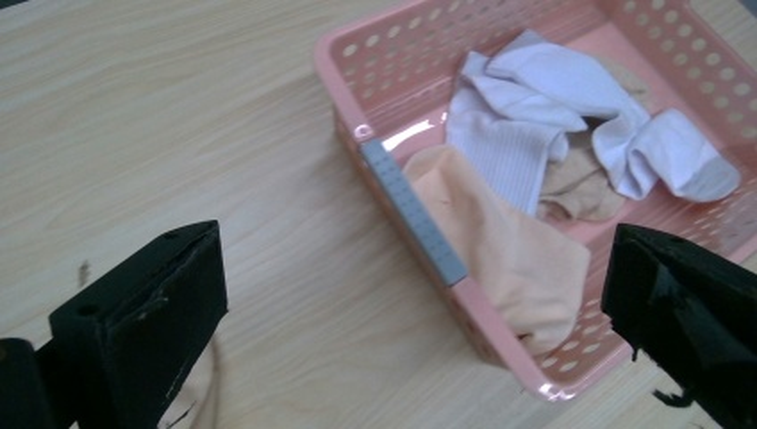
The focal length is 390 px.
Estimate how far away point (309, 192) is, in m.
0.266
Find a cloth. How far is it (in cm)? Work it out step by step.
Location: (527, 263)
Edge pixels: (442, 147), (574, 323)
Span in pixels = sqrt((574 - 442)^2 + (323 - 147)^2) = 220 px
Real span: about 13.5 cm
Distance from the camera = focal length * real span / span in pixels = 390 * 13.5 / 220 = 23.9 cm
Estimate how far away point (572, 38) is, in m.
0.329
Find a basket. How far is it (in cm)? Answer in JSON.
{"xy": [388, 58], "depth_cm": 24.7}
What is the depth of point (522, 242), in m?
0.231
